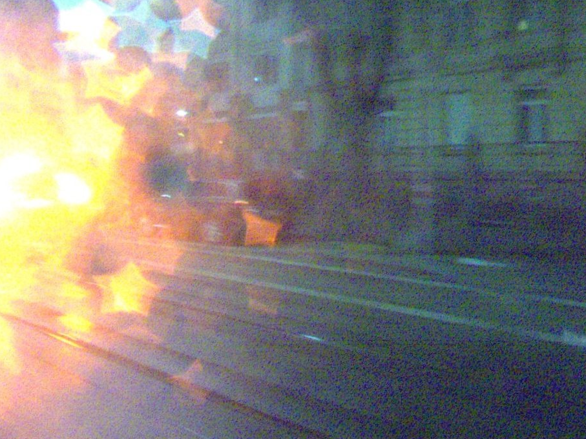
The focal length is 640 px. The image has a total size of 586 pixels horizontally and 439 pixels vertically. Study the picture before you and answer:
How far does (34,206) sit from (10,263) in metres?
1.12

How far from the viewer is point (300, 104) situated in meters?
28.4

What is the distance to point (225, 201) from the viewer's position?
45.7ft

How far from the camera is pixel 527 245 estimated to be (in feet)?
38.2

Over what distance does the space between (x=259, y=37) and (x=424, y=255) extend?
22.0 m

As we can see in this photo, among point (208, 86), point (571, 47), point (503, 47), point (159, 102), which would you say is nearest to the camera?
point (571, 47)

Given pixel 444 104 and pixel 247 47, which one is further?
pixel 247 47

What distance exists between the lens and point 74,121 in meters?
50.9

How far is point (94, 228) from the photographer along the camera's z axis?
1175cm

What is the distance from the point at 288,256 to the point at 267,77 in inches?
1050

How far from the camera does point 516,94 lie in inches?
796

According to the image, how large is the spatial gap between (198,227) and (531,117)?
12536 millimetres

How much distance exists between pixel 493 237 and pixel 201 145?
23558 mm

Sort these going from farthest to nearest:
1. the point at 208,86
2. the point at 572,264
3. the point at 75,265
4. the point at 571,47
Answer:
the point at 208,86 > the point at 571,47 > the point at 75,265 > the point at 572,264

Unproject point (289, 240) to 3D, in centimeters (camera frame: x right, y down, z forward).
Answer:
(-4, 44, 1454)

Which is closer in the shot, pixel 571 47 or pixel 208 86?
pixel 571 47

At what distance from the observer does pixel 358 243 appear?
11786 millimetres

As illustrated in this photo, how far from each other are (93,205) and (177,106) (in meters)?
26.4

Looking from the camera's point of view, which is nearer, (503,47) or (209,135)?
(503,47)

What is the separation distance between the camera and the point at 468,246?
39.0 feet

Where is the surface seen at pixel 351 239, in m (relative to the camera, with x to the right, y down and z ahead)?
(1.28, 0.42, 13.95)

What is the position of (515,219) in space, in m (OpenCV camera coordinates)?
(5.57, 0.04, 15.64)

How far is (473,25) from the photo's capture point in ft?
69.4
